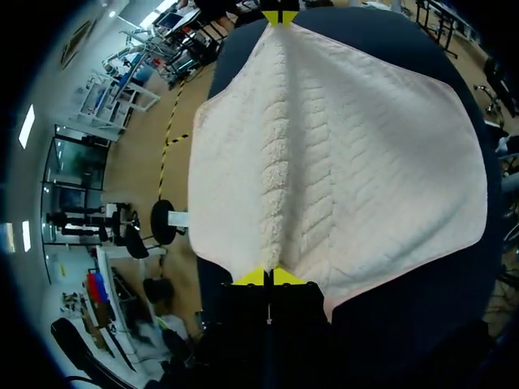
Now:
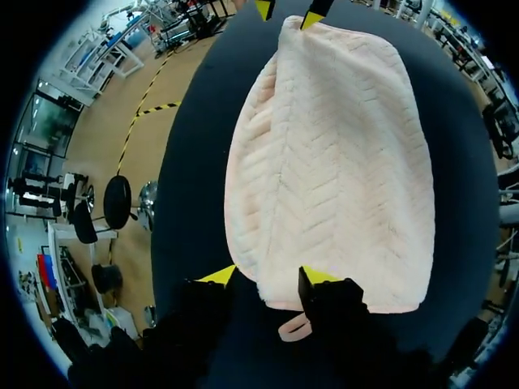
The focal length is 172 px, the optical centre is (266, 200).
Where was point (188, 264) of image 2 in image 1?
hidden
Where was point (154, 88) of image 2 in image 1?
[176, 118]
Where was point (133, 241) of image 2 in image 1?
[182, 255]
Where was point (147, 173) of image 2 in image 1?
[187, 194]
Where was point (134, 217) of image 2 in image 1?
[181, 233]
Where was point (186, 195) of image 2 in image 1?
hidden
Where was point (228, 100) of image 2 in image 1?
hidden
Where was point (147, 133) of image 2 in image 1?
[180, 159]
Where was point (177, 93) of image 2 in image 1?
hidden
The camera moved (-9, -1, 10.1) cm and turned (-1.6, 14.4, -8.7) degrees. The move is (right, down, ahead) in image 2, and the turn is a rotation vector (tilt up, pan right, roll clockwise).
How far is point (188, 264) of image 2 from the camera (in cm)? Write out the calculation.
In image 1: hidden, so can't triangulate
Depth ≈ 17.0 cm
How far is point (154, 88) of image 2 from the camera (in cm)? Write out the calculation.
In image 1: (176, 118)
Lens distortion: too large to triangulate
Depth ≈ 111.3 cm
